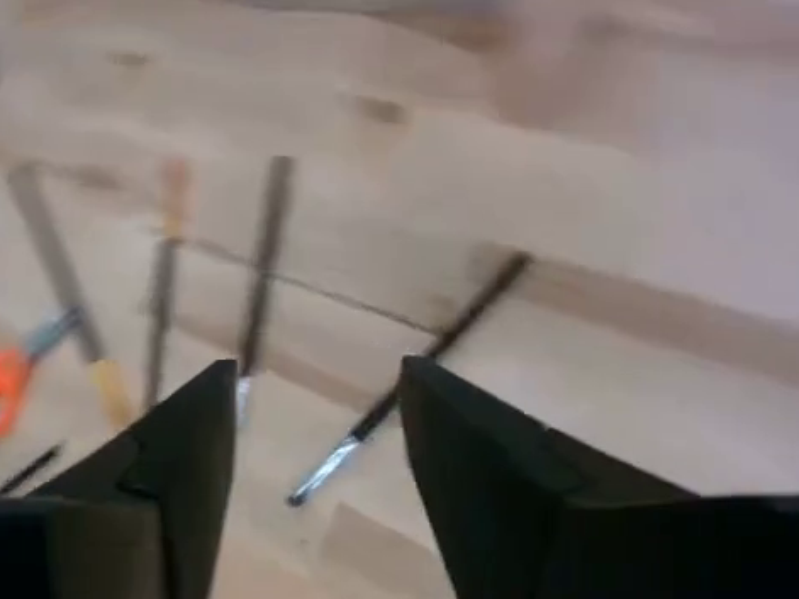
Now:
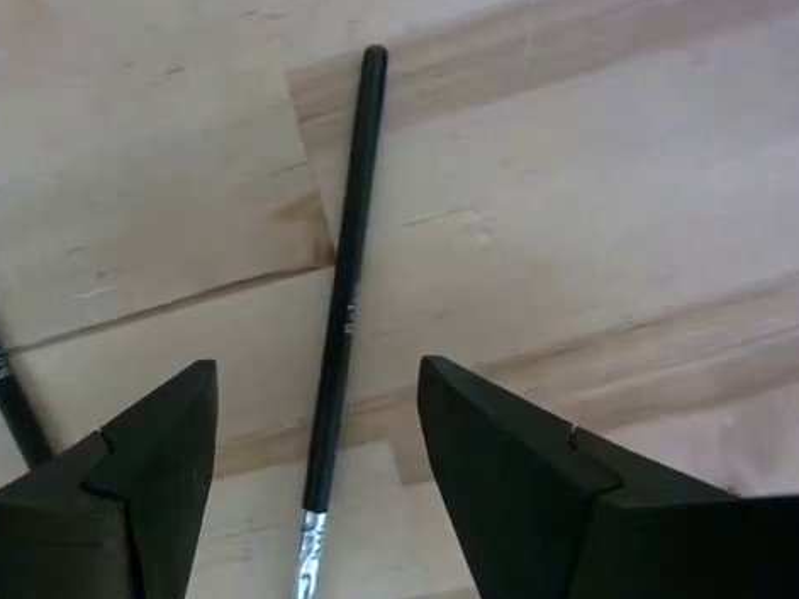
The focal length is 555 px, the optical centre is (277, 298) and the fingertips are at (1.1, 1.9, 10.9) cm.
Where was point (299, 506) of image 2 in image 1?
[346, 433]
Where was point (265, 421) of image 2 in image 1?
[356, 380]
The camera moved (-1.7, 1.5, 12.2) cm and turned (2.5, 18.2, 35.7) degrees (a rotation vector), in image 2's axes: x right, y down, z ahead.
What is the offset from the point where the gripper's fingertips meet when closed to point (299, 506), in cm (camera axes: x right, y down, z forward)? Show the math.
In image 1: (346, 433)
Lens distortion: small
With the camera's turn undone = (346, 433) rotated by (-2.5, -18.2, -35.7) degrees = (253, 443)
Shift in y = 443 − 506 = -63 px
Pixels from centre = 443 − 298 = 145 px
Depth = (focal length × move down − pixels from centre × move ahead) / shift = (555 × 1.5 − 145 × 12.2) / (-63) = (832.5 − 1769) / (-63) = -936.5 / (-63) = 14.9 cm
Right of the camera = (x − centre x) × depth / focal length = (299 − 277) × 14.9 / 555 = 0.6 cm
Down from the camera = (y − centre y) × depth / focal length = (506 − 298) × 14.9 / 555 = 5.6 cm
From the fingertips = (right, down, depth) − fingertips = (0.6, 5.6, 14.9) − (1.1, 1.9, 10.9) = (-0.5, 3.7, 4.0) cm
Is that point where the fingertips would close? no
